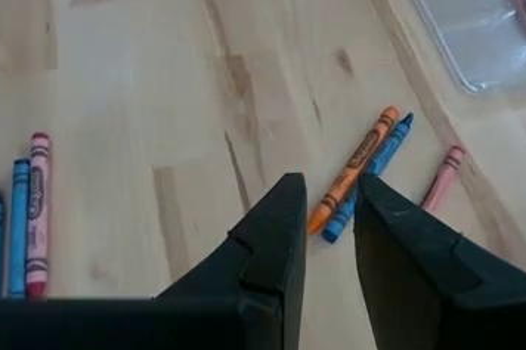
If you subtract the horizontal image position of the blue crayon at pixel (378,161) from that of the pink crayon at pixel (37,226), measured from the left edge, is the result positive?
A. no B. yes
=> A
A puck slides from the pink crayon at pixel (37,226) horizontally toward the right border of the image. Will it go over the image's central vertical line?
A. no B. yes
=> B
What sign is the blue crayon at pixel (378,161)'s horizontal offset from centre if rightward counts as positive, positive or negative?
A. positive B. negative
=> A
